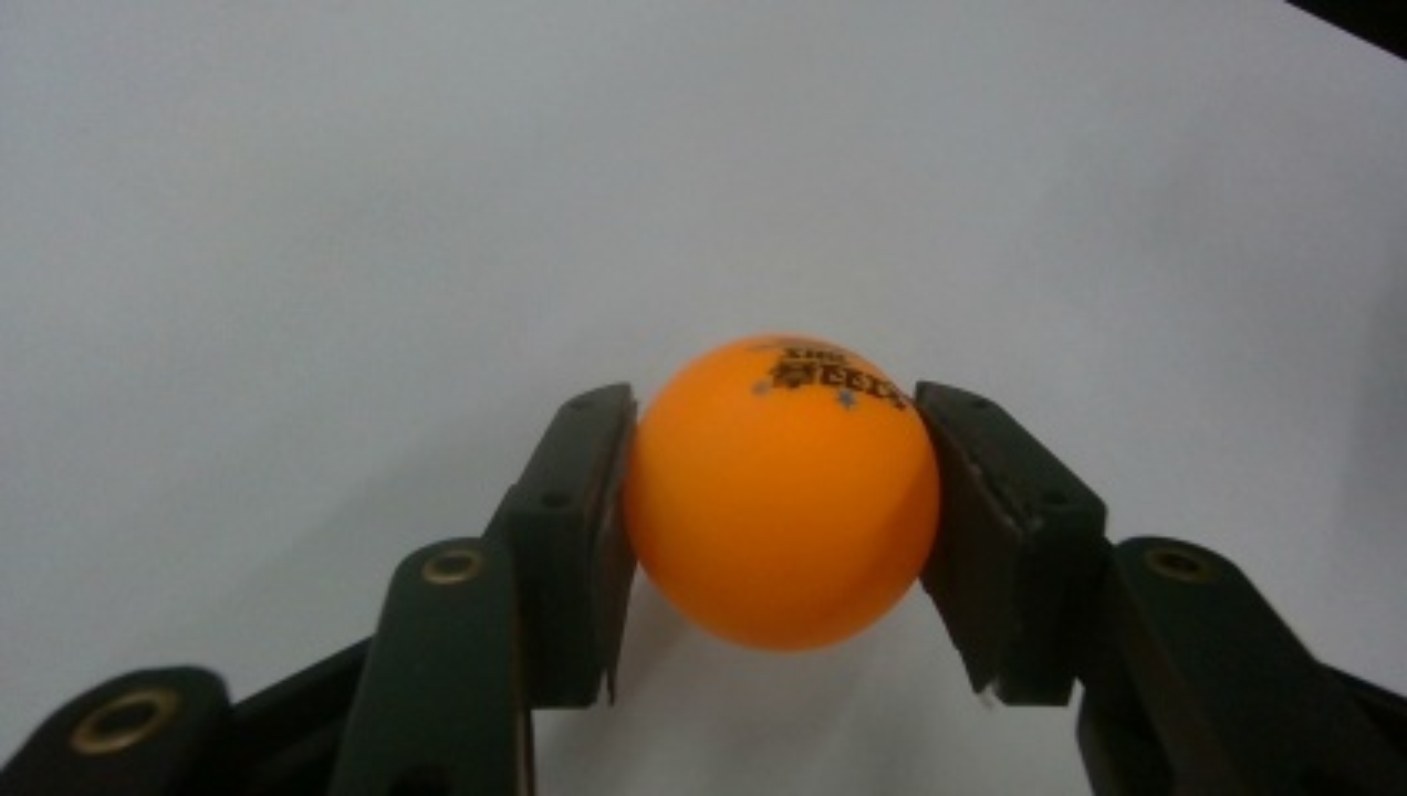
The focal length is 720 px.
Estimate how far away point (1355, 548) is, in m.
0.162
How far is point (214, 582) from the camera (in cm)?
11.7
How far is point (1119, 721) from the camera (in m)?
0.065
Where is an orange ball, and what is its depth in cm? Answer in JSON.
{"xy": [784, 465], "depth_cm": 6.7}
